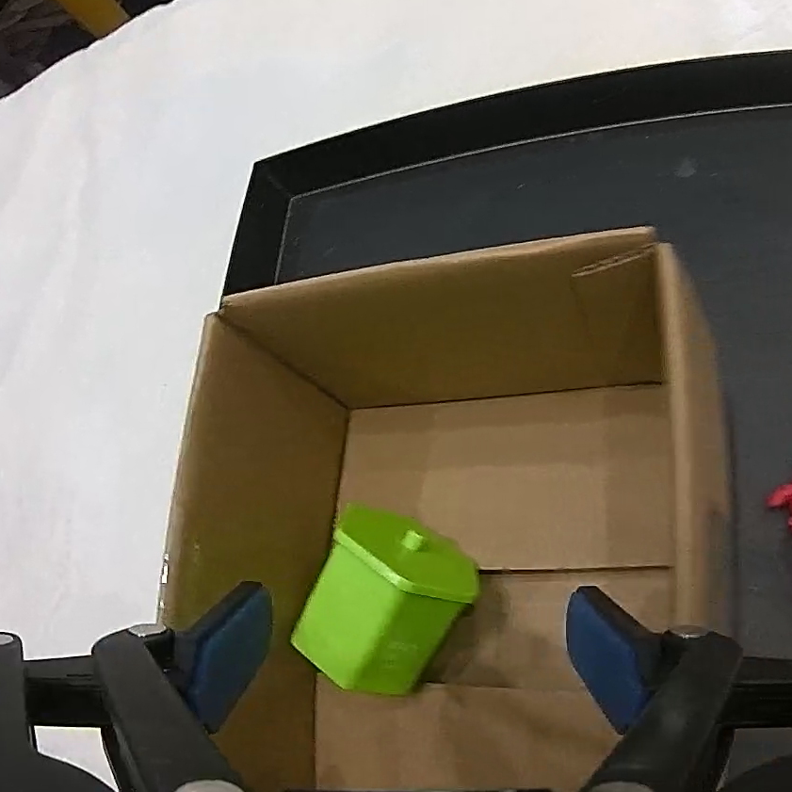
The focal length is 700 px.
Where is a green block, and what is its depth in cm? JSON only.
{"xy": [388, 595], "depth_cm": 21.9}
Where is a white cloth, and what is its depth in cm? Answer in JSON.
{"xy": [111, 174], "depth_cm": 48.6}
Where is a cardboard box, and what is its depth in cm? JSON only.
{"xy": [529, 399], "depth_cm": 27.6}
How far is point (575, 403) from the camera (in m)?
0.267
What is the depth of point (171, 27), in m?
0.521
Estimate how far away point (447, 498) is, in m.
0.278
